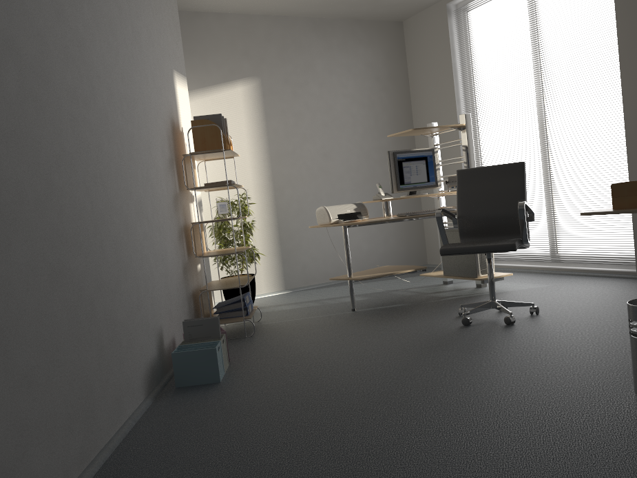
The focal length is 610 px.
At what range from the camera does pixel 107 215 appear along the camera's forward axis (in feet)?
9.34

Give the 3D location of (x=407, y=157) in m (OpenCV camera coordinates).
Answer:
(0.79, -0.73, 5.44)

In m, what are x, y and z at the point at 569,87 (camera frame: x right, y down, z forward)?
(2.27, -1.37, 5.53)

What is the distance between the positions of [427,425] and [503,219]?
7.35 ft

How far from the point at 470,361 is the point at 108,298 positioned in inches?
72.3

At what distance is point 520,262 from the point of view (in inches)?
251

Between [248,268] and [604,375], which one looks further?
[248,268]

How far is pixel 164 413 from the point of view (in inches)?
114

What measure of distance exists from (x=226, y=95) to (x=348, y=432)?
467cm

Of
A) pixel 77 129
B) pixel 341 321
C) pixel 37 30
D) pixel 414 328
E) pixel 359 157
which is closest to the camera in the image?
pixel 37 30

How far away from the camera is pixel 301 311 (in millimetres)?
5323

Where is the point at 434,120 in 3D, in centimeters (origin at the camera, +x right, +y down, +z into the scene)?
(135, -137, 710)

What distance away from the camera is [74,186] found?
8.16 feet

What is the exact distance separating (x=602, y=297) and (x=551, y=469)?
2.89 m

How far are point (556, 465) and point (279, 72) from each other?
547 centimetres

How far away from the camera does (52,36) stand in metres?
2.44

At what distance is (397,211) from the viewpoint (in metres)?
7.34

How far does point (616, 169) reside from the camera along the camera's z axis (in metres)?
5.32

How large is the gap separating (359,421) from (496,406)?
1.85 feet

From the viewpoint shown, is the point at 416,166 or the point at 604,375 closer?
the point at 604,375

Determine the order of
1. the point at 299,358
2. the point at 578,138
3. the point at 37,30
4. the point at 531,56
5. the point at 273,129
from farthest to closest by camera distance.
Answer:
the point at 273,129 → the point at 531,56 → the point at 578,138 → the point at 299,358 → the point at 37,30

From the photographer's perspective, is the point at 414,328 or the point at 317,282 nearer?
the point at 414,328

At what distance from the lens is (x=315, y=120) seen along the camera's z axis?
6829 millimetres
